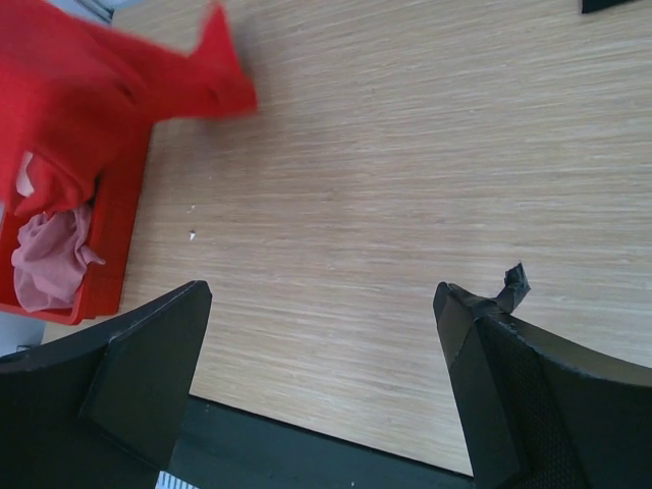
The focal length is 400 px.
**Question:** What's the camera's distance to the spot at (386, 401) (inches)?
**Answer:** Close to 16.5 in.

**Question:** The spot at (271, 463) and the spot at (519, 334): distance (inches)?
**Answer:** ~17.7 in

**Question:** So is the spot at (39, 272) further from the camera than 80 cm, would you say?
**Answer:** No.

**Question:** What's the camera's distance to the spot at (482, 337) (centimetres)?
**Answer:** The spot at (482, 337) sits about 10.8 cm away.

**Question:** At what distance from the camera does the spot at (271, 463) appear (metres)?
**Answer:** Depth: 0.464 m.

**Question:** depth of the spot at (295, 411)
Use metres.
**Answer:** Depth: 0.466 m.

